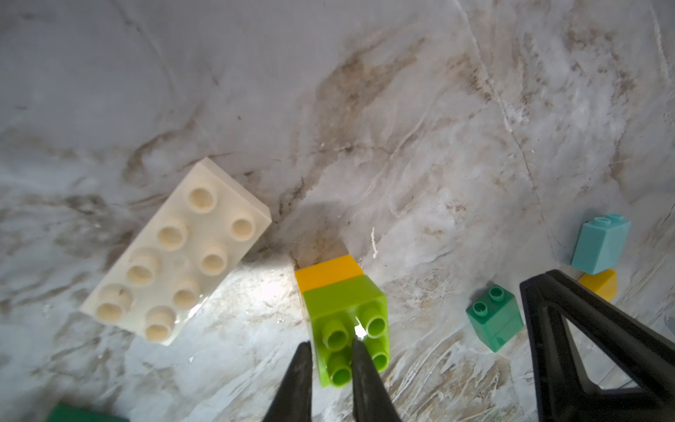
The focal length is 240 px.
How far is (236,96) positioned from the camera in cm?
9.2

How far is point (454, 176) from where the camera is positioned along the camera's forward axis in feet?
0.452

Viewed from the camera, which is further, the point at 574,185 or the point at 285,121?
the point at 574,185

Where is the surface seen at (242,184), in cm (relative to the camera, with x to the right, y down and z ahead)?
(-3.9, -1.4, 10.2)

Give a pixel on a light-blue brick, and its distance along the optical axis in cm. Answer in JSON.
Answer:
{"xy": [600, 243], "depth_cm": 18.8}

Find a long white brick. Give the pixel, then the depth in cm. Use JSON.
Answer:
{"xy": [174, 255], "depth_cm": 8.4}

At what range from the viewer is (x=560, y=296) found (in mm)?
124

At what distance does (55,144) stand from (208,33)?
6.2 cm

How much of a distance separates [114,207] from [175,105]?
0.142ft

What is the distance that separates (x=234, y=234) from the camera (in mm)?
86

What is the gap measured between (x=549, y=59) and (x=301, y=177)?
0.507 feet

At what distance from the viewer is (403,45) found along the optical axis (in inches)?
4.18

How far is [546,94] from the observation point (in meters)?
0.141

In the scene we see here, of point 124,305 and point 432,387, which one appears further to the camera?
point 432,387

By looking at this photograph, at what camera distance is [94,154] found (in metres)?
0.084

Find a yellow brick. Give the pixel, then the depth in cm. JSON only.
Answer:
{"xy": [329, 271], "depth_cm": 11.5}

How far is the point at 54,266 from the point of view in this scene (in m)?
0.090

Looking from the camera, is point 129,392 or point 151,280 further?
point 129,392

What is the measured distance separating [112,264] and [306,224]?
80mm

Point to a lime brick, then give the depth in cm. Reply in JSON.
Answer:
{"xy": [347, 313], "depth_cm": 9.1}

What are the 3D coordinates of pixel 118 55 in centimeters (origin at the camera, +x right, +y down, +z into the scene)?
(-7.1, -5.1, 7.8)
